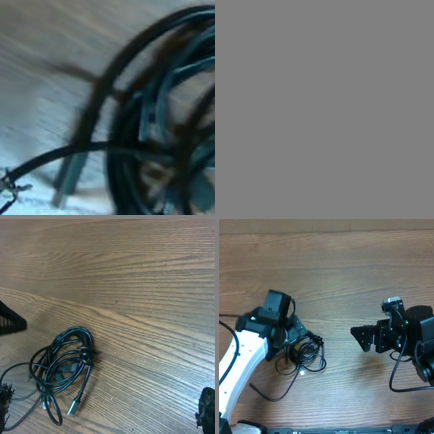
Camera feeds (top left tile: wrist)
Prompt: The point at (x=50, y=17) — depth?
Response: around 18.0 centimeters

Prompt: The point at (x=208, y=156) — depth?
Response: around 19.5 centimeters

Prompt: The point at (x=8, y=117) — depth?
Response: around 19.8 centimeters

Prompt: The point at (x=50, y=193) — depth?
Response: around 21.3 centimeters

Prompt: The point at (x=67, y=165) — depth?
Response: around 20.6 centimeters

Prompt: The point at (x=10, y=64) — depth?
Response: around 18.8 centimeters

